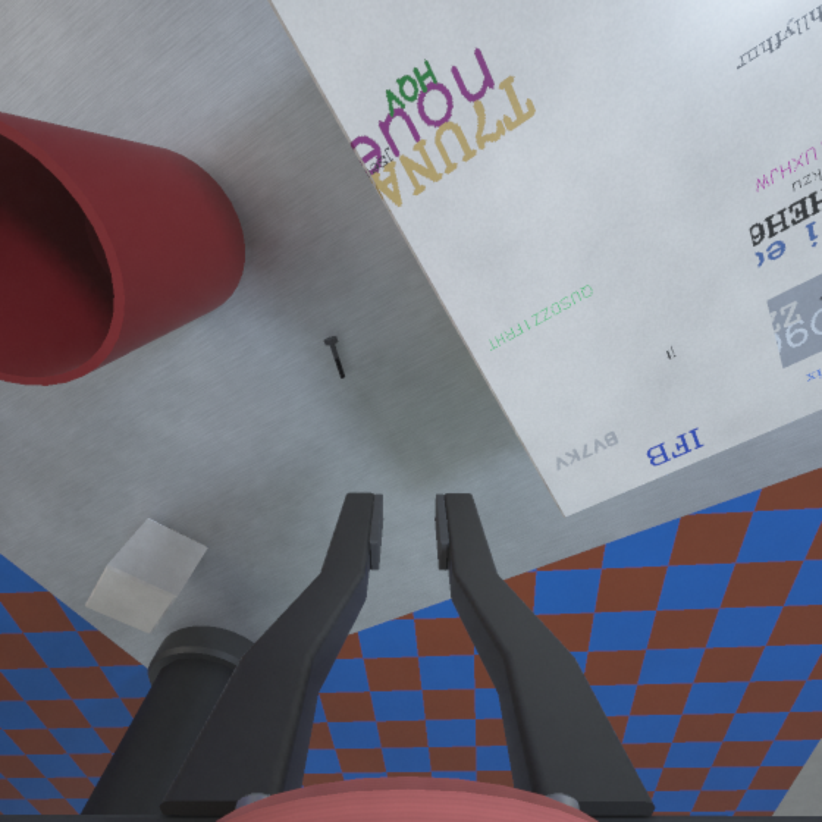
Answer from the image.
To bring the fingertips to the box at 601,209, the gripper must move 5 centimeters right, 8 centimeters up and 2 centimeters forward.
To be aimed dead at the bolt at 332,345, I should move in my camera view up.
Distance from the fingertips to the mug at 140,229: 12 centimeters.
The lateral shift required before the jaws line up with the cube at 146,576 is 16 centimeters left.
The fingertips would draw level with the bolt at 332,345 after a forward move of 11 centimeters.
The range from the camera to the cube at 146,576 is 25 centimeters.
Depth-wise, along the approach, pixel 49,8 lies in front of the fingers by 12 centimeters.
